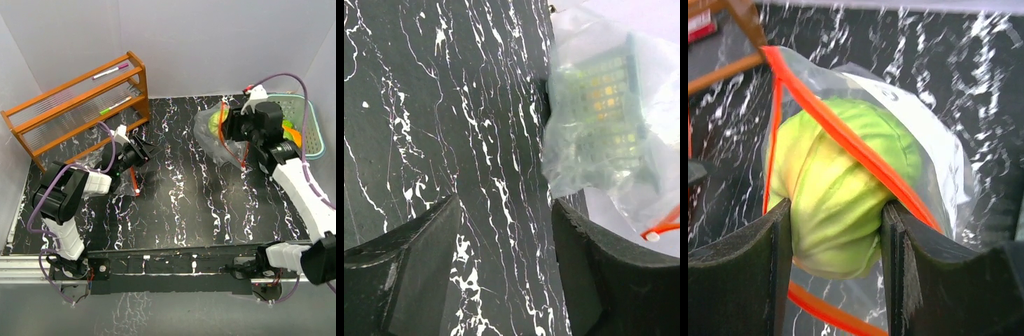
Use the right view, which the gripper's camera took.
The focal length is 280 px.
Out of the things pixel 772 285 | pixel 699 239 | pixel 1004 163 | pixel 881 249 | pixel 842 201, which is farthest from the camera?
pixel 699 239

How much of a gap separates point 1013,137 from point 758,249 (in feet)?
1.368

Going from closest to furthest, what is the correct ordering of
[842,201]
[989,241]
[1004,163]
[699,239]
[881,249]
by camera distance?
[842,201]
[881,249]
[989,241]
[1004,163]
[699,239]

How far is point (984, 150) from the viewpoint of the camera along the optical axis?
40.1 centimetres

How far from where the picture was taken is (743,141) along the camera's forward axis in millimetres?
471

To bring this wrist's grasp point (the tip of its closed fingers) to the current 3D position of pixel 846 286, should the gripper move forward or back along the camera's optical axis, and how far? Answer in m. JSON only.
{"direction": "forward", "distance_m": 0.229}

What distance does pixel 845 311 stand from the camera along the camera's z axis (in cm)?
36.6

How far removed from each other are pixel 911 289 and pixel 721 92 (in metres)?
0.535

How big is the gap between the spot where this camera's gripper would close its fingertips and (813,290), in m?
0.285

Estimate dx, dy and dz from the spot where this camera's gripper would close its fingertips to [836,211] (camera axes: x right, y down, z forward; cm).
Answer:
(-0.1, 0.1, -2.8)

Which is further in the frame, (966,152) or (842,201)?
(966,152)

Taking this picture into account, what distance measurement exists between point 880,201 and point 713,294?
0.277 feet

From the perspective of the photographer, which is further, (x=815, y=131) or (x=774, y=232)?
(x=815, y=131)

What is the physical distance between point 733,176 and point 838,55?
0.277 meters

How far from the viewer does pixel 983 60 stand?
442 millimetres

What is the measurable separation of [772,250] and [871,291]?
318 millimetres

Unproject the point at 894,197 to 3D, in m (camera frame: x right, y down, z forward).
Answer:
(0.018, 0.014, 0.133)

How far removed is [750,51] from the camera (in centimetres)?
52.4

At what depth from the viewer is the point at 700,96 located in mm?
515

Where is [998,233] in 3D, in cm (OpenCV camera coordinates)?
(19.1, 8.8, 36.6)

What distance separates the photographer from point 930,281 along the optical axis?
0.197ft

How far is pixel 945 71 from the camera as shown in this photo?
44.7 cm

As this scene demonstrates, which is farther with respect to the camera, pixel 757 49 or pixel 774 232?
pixel 757 49

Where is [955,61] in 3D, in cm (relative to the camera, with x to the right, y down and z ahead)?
(16.3, -17.3, 44.9)

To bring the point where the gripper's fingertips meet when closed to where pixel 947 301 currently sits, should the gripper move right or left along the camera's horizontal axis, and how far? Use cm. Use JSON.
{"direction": "right", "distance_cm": 2.7}

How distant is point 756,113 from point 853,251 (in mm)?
415

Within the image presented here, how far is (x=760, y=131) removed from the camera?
0.471 meters
